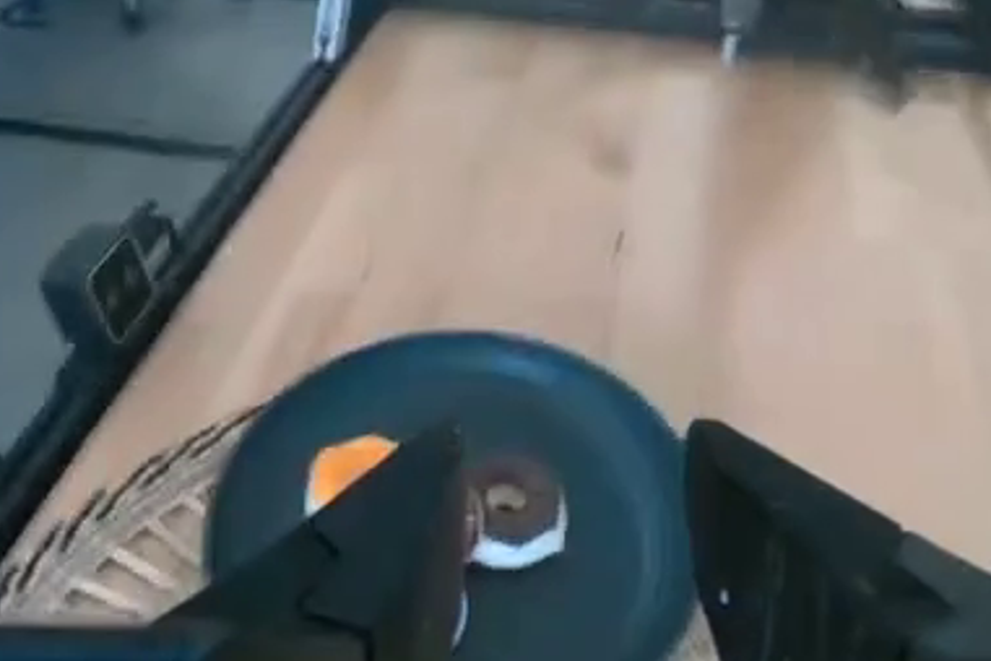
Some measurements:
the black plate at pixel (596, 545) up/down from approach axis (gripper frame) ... down by 14.6cm
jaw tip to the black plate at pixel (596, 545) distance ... 24.6cm
